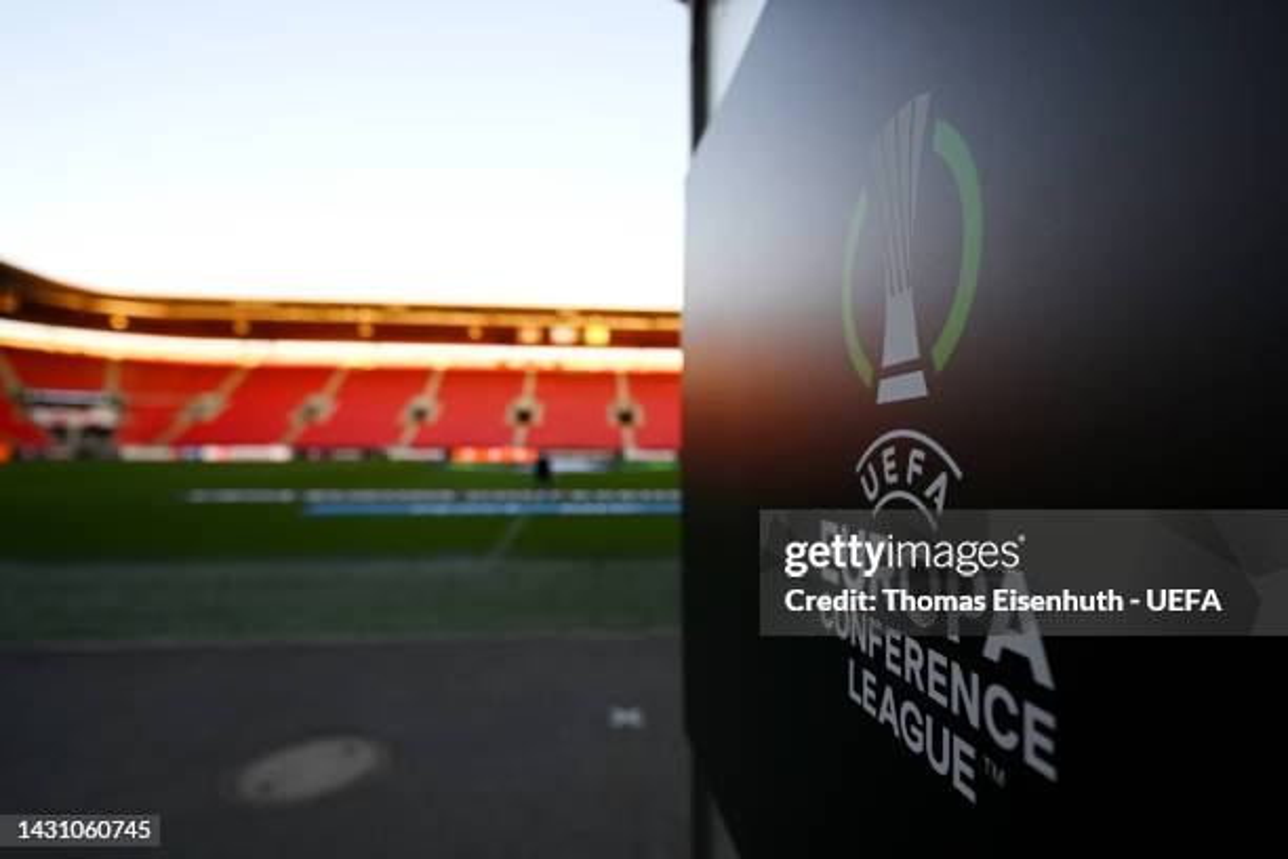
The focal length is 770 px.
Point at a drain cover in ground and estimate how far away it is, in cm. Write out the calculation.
Location: (308, 769)
Opposite edges: (232, 788), (386, 752)
Size in the image = sqrt((386 - 232)^2 + (788 - 752)^2) = 158 px
Actual size ≈ 60.0 cm
Distance from the camera = focal length * actual size / size in the image = 770 * 60.0 / 158 = 292.4 cm
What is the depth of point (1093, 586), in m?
0.86
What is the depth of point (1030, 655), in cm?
91.0
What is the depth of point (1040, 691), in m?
0.90
